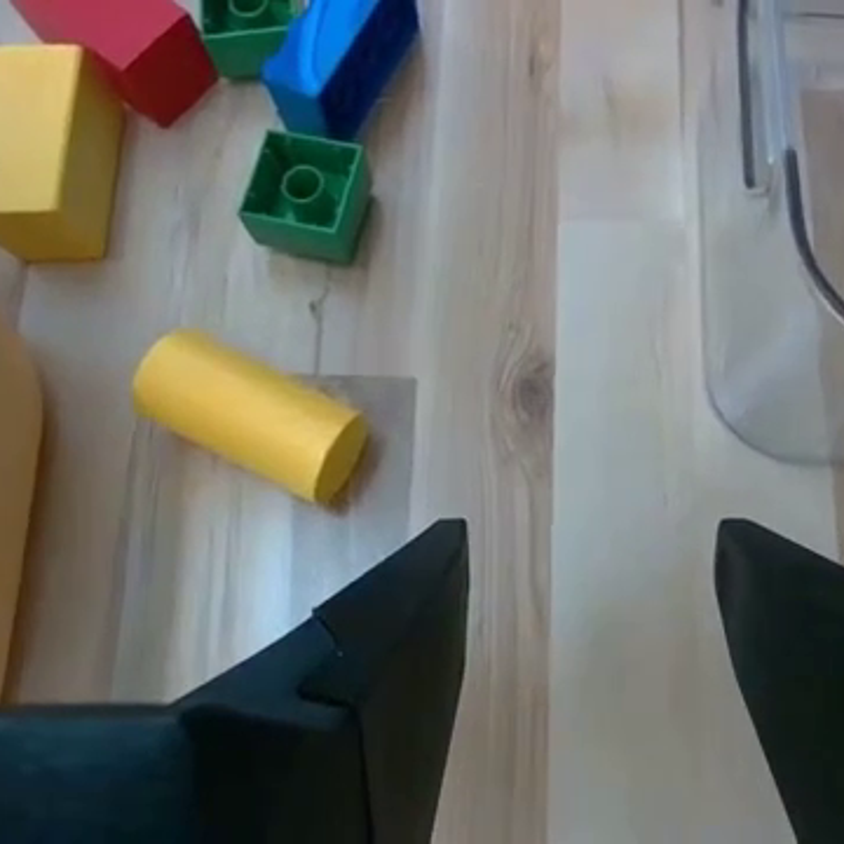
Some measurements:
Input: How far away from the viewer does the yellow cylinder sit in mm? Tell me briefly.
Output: 214 mm or so.
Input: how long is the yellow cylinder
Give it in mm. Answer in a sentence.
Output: I make the yellow cylinder about 69 mm.
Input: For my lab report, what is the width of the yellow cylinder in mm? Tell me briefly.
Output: Just about 29 mm.
